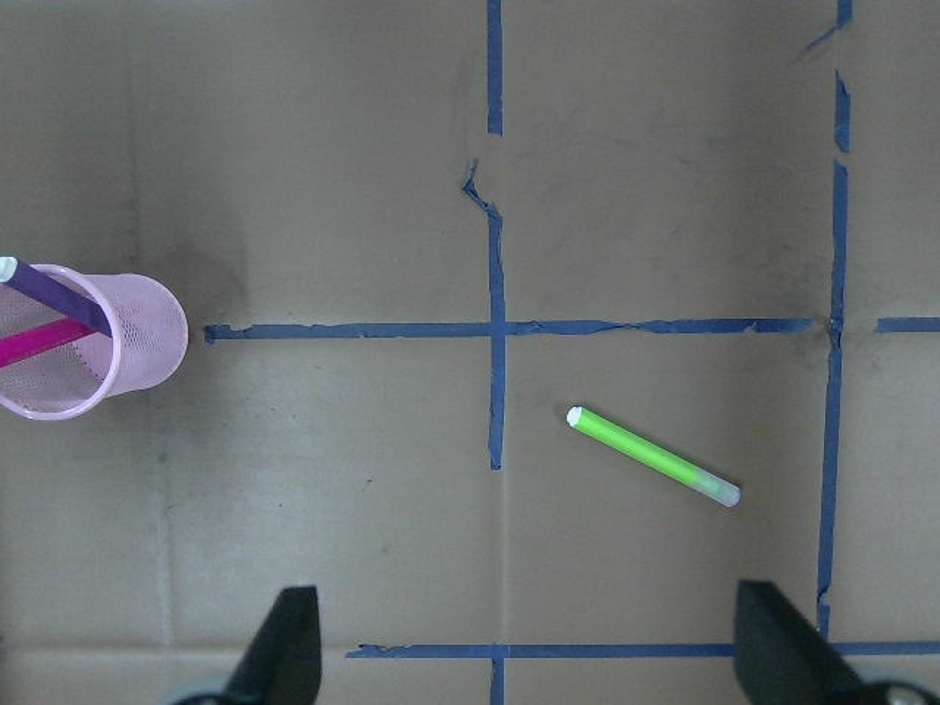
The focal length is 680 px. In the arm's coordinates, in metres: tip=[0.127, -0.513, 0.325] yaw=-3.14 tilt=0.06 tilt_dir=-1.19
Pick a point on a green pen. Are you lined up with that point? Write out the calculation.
Green pen: at (582, 419)
Where the gripper would land: (502, 418)
Gap right in the image ≈ 0.055 m
Gap up in the image ≈ 0.001 m
Image right, in the arm's axes = (cos(yaw), sin(yaw)) = (cos(-3.14), sin(-3.14)) = (-1.000, -0.002)
Image up, in the arm's axes = (-sin(yaw), cos(yaw)) = (0.002, -1.000)
Move = gap right × image right + gap up × image up = 0.055 × (-1.000, -0.002) + 0.001 × (0.002, -1.000) = (-0.055, -0.001) m
New position = tip + move = (0.127, -0.513) + (-0.055, -0.001) = (0.072, -0.514) m
Distance to move = √((-0.055)² + (-0.001)²) = 0.055 m
Lined up (within 0.02 m)? 0.055 ≥ 0.02, so no
